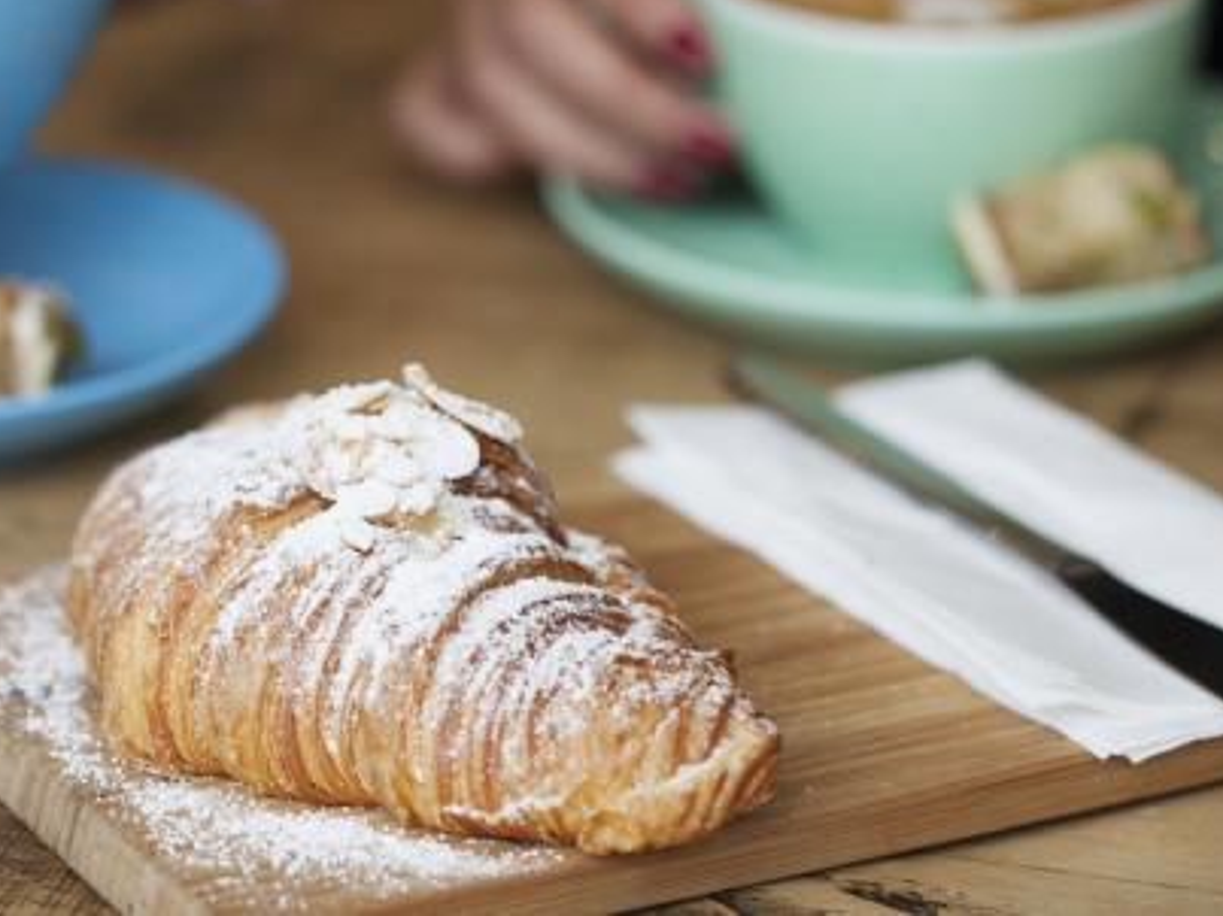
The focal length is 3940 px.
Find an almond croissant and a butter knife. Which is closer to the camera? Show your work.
Almond croissant: at (402, 629), depth: about 64.0 cm
Butter knife: at (1081, 574), depth: about 71.0 cm
Compare the depths: 64.0 < 71.0
Closer: almond croissant
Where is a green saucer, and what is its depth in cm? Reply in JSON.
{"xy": [942, 307], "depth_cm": 82.9}
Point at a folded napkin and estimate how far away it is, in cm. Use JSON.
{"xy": [1012, 592], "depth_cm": 71.2}
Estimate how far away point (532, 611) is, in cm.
64.2
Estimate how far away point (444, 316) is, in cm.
88.0
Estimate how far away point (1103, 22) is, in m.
0.854
